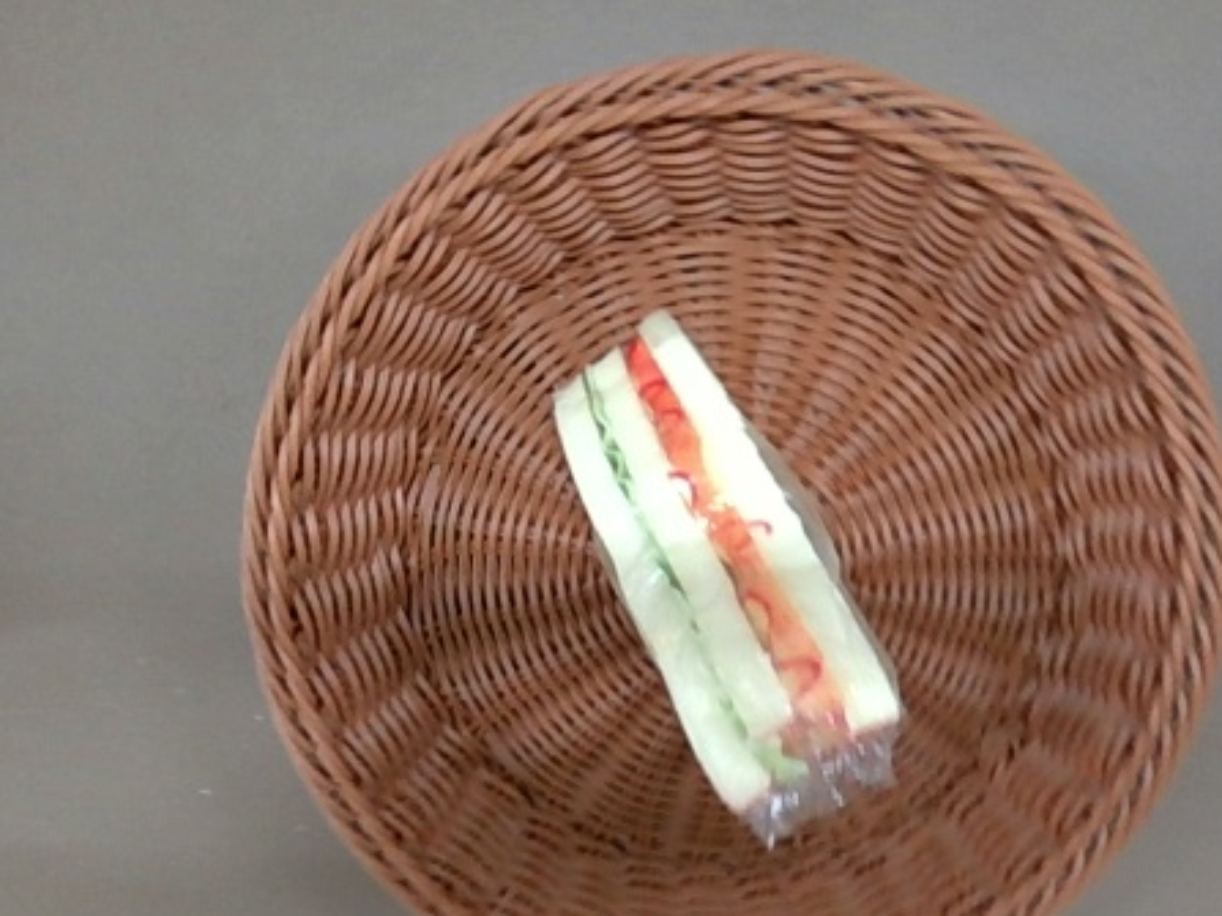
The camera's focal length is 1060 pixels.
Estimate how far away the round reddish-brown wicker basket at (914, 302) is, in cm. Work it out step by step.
Physical size ≈ 28.8 cm
Edge pixels: (325, 278), (1153, 801)
Size in pixels = √((1153 - 325)² + (801 - 278)²) = 979 px
Depth = focal length · physical size / size in pixels = 1060 · 28.8 / 979 = 31.2 cm
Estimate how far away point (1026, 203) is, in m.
0.29
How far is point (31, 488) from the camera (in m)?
0.37
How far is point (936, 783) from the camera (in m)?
0.37
